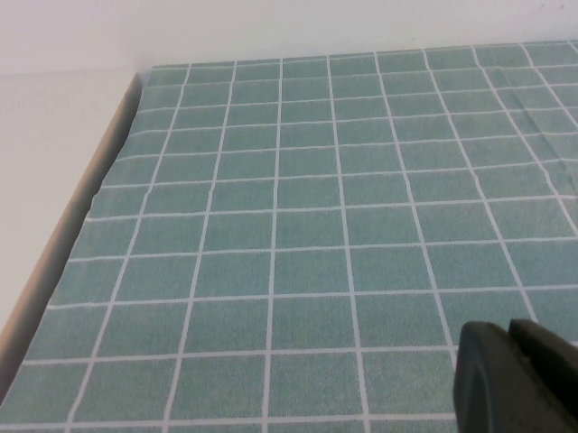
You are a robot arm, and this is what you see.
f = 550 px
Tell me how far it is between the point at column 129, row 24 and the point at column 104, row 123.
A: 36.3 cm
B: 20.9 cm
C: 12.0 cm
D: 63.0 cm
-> C
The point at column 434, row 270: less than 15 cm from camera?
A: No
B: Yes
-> A
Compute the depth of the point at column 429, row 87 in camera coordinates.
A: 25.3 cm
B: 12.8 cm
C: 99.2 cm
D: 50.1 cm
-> D
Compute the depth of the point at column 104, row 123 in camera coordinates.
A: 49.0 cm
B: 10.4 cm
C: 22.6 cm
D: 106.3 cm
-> A
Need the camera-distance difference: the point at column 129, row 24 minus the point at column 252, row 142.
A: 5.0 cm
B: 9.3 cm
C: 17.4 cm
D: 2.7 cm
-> B
